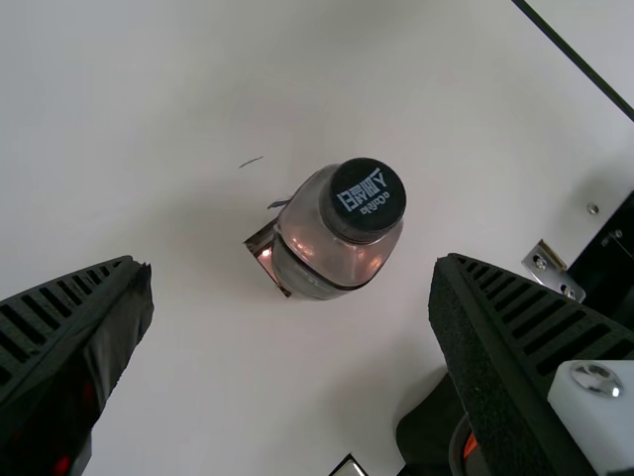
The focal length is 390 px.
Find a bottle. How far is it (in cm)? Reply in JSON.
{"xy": [340, 225], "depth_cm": 17.9}
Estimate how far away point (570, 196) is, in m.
0.410
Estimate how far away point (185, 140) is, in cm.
34.3
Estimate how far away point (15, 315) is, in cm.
8.4
